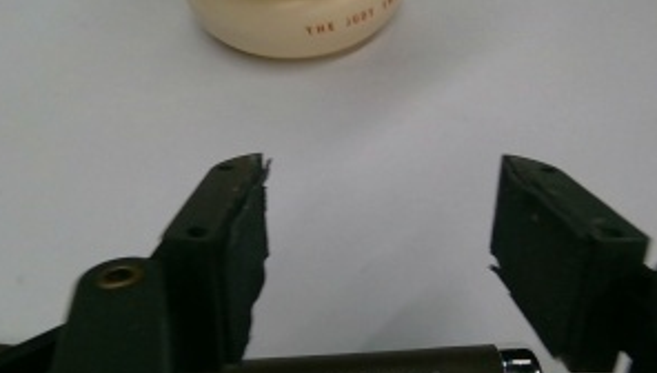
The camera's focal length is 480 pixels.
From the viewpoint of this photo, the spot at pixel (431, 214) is 16.5 cm away.
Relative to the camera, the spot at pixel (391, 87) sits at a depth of 20.4 cm.
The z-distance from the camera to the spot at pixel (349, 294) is 14.8 cm.
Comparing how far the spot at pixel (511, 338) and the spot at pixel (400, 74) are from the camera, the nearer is the spot at pixel (511, 338).
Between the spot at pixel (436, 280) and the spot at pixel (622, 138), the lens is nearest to the spot at pixel (436, 280).
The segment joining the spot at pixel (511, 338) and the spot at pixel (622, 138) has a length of 10.0 cm.
